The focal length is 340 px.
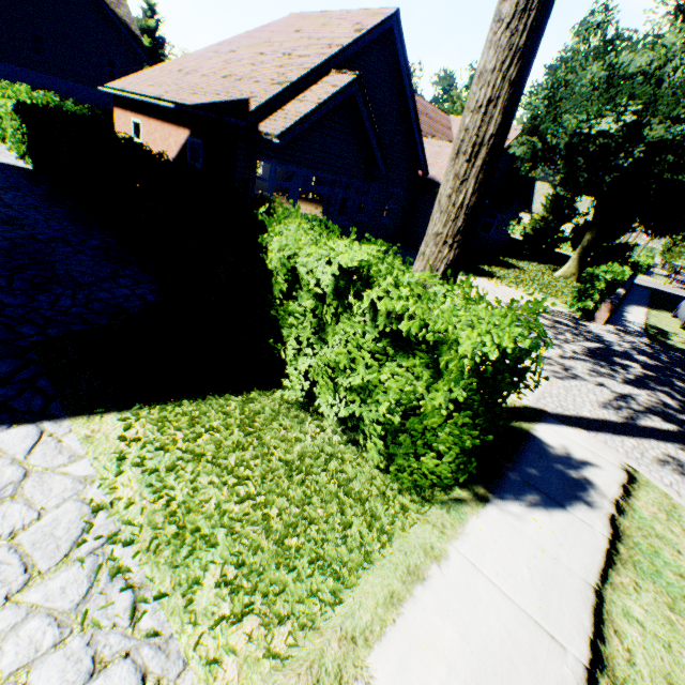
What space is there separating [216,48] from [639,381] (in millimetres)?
18964

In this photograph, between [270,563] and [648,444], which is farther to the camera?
[648,444]

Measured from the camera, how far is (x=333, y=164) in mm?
11586

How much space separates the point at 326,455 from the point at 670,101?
21860 mm

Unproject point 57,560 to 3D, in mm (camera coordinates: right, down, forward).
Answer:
(-2115, 1615, 2539)

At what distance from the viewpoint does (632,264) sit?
20.3m

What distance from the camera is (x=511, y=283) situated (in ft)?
53.2

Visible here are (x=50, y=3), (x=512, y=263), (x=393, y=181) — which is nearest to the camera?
(x=393, y=181)

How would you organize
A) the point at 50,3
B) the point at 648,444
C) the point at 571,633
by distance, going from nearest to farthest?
1. the point at 571,633
2. the point at 648,444
3. the point at 50,3

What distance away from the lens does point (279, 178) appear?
75.6 ft

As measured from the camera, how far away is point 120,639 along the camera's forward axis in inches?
88.4

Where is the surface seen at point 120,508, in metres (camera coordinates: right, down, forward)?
(-1.89, 1.41, 2.91)

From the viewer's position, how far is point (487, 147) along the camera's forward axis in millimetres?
3539

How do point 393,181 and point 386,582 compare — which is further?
point 393,181

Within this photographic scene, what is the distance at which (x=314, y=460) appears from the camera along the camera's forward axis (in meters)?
3.87

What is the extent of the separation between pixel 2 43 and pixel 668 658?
43295 millimetres

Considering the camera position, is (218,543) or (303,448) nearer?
(218,543)

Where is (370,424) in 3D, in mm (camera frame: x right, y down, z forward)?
(345, 995, 4164)

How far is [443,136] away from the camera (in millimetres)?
22031

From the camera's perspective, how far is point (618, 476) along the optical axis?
16.1 ft

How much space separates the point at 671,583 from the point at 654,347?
459 inches

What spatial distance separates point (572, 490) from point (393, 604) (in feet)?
10.0

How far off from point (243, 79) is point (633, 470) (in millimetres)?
14202
